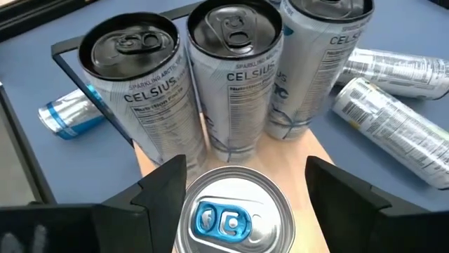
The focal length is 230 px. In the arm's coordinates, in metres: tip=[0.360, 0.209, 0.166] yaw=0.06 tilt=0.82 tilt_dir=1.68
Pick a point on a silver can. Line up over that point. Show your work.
Silver can: at (414, 140)
Going straight down, the gripper lands at: (243, 207)
Error right in the image ≈ 0.190 m
Error up in the image ≈ 0.067 m
Image right, in the arm's axes = (cos(yaw), sin(yaw)) = (cos(0.06), sin(0.06)) = (0.998, 0.060)
Image up, in the arm's axes = (-sin(yaw), cos(yaw)) = (-0.060, 0.998)
Move = error right * image right + error up * image up = 0.190 * (0.998, 0.060) + 0.067 * (-0.060, 0.998) = (0.186, 0.078) m
New position = tip + move = (0.360, 0.209) + (0.186, 0.078) = (0.546, 0.287) m
Length of the move = sqrt(0.186^2 + 0.078^2) = 0.202 m
Lined up before the move (within 0.02 m)? 0.202 >= 0.02, so no
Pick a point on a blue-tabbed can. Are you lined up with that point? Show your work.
Blue-tabbed can: at (71, 115)
Going straight down, the gripper lands at: (243, 207)
Error right in the image ≈ -0.212 m
Error up in the image ≈ 0.104 m
Image right, in the arm's axes = (cos(yaw), sin(yaw)) = (cos(0.06), sin(0.06)) = (0.998, 0.060)
Image up, in the arm's axes = (-sin(yaw), cos(yaw)) = (-0.060, 0.998)
Move = error right * image right + error up * image up = -0.212 * (0.998, 0.060) + 0.104 * (-0.060, 0.998) = (-0.218, 0.091) m
New position = tip + move = (0.360, 0.209) + (-0.218, 0.091) = (0.142, 0.300) m
Length of the move = sqrt((-0.218)^2 + 0.091^2) = 0.236 m
Lined up (within 0.02 m)? 0.236 >= 0.02, so no
